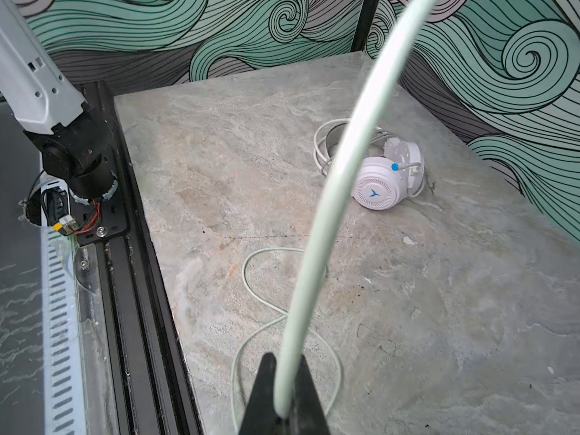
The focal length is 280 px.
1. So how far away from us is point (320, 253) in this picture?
The depth is 69mm.
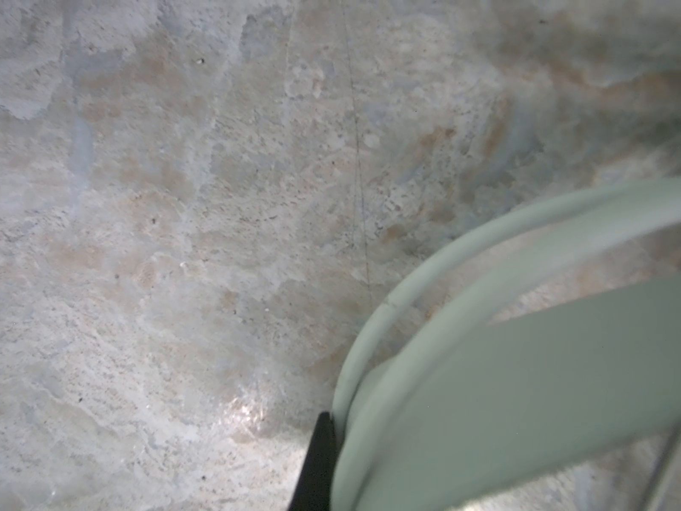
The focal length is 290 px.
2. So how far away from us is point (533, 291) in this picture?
The depth is 99mm.
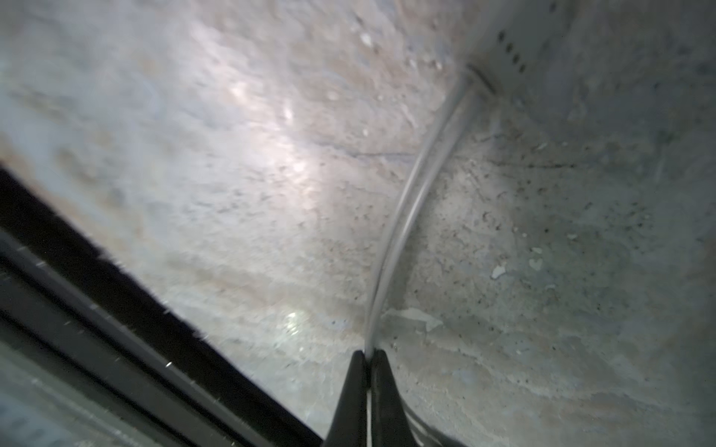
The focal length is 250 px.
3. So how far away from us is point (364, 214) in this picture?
The depth is 84mm.
